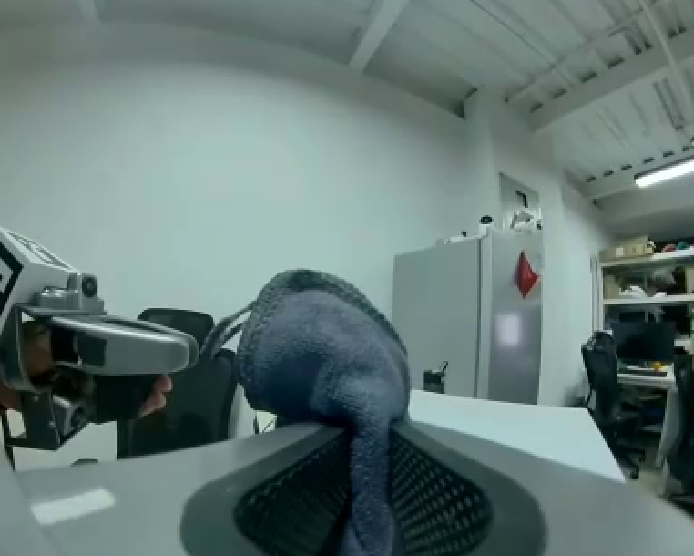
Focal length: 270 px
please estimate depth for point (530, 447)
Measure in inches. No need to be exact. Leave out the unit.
11
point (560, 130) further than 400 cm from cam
No
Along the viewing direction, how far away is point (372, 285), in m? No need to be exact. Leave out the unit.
1.42
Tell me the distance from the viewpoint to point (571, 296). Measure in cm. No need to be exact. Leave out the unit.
209
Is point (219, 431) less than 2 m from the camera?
Yes
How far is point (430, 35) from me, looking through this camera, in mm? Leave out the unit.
1362
